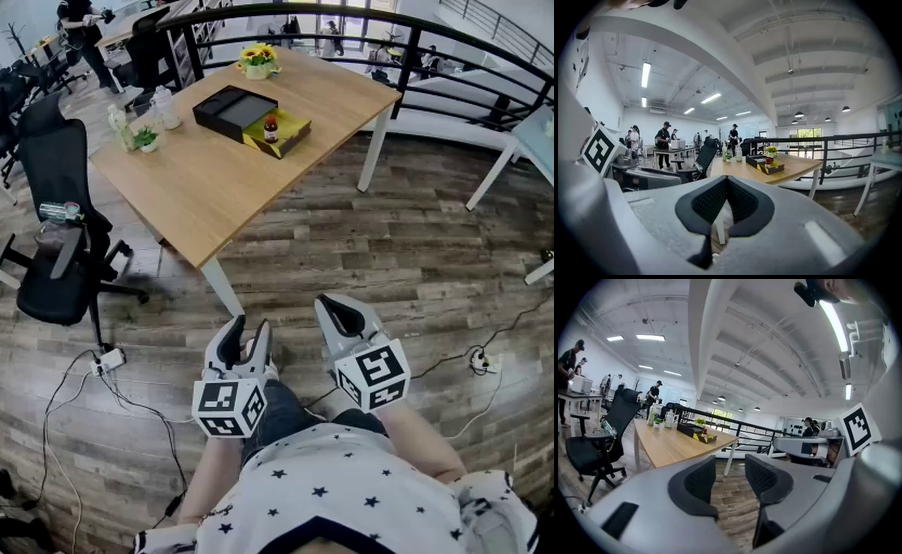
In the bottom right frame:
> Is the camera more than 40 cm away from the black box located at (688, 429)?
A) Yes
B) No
A)
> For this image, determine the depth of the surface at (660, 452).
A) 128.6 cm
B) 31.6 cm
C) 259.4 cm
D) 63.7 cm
B)
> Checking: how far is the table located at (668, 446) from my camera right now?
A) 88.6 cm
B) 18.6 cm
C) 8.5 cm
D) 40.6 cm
D)
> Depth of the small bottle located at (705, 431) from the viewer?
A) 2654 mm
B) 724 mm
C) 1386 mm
B)
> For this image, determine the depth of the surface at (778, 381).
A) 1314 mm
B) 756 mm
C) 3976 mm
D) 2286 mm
C)
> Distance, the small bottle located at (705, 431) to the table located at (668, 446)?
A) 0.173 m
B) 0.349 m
B)
